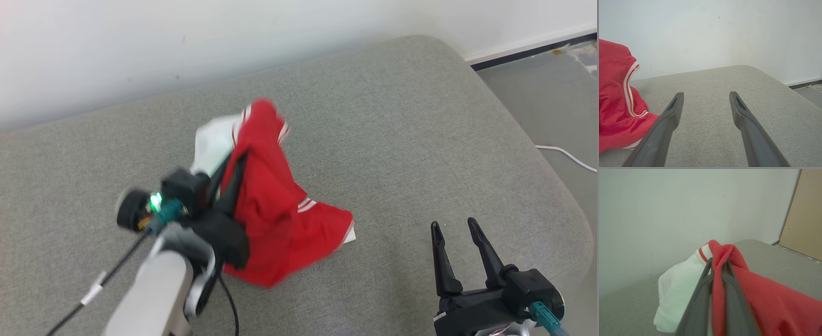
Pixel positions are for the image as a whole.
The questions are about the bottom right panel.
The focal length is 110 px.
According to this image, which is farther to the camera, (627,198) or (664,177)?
(664,177)

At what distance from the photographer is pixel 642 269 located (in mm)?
455

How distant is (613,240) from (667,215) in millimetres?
196

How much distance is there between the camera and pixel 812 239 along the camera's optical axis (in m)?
0.97

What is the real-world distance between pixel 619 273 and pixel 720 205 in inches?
20.98

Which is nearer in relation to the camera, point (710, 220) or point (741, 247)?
point (741, 247)

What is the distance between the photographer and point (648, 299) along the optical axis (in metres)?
0.25

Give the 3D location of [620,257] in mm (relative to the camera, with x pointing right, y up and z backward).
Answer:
(-309, -17, -393)

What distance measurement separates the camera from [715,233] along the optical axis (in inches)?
24.86

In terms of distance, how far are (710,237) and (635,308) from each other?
46.7cm

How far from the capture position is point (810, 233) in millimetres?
972

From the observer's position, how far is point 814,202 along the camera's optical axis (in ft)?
2.91

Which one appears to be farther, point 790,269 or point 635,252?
point 635,252

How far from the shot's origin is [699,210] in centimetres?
52.3

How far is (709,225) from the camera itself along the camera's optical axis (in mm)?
584

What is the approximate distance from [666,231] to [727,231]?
364mm

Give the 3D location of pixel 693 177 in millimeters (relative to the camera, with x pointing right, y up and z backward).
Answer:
(-67, 296, -453)

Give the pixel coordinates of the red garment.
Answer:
(765, 303)
